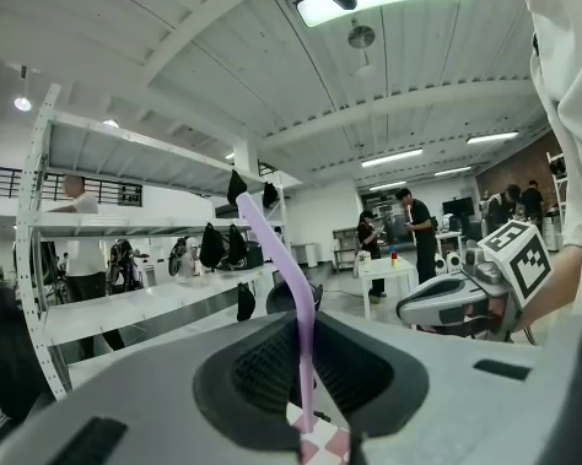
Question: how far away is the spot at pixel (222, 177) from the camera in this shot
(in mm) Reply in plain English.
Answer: The z-distance from the camera to the spot at pixel (222, 177) is 1435 millimeters.

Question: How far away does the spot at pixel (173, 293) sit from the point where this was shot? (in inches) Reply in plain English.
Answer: Looking through the camera, the spot at pixel (173, 293) is about 37.6 inches away.

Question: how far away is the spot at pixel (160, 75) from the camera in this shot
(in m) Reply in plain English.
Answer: The estimated depth of the spot at pixel (160, 75) from the camera is 1.157 meters.

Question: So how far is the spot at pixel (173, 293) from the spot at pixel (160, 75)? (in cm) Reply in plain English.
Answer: Between the spot at pixel (173, 293) and the spot at pixel (160, 75), the distance is 184.5 centimeters.

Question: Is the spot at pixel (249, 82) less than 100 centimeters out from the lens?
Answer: no

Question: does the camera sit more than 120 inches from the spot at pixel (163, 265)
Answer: yes

